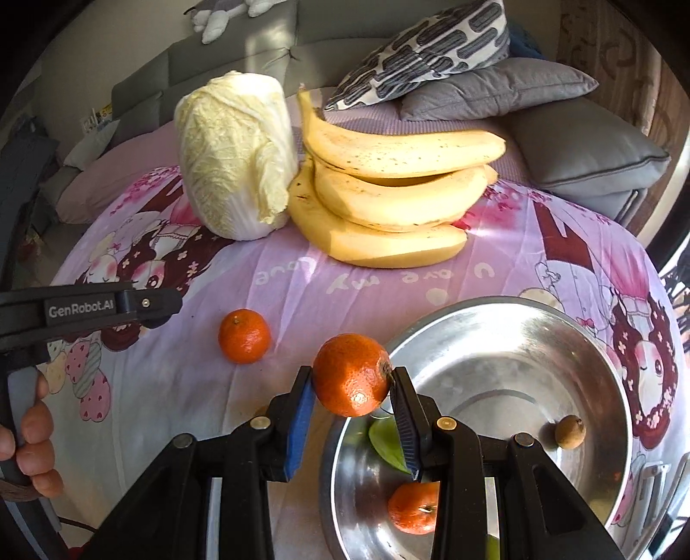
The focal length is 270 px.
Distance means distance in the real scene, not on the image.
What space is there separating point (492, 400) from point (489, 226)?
0.187m

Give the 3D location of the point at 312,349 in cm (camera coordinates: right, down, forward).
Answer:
(-2.8, 3.4, 19.3)

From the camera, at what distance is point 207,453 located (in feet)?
0.215

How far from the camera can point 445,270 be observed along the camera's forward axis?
0.226 meters

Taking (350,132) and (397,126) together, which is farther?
(397,126)

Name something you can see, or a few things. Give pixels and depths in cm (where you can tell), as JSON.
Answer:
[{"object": "loose tangerine", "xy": [244, 335], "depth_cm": 17.1}, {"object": "steel bowl", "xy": [513, 345], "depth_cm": 17.4}, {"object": "green leaf", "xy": [386, 440], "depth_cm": 13.5}, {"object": "small brown fruit", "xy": [570, 431]}, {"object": "napa cabbage", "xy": [235, 155], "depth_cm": 15.6}]

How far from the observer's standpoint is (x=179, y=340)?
7.96 inches

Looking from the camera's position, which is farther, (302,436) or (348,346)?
(348,346)

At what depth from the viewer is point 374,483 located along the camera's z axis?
0.451 ft

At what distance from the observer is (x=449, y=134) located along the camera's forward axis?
0.567 feet

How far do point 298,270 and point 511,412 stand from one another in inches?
8.24

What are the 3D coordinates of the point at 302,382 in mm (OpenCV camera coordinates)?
(-19, 33, 105)

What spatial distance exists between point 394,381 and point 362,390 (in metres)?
0.016

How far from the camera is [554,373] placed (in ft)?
0.524

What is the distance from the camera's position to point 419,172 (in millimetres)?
190

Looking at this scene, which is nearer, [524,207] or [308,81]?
[524,207]

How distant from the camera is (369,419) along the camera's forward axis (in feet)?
0.488

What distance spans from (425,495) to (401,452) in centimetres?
3.1
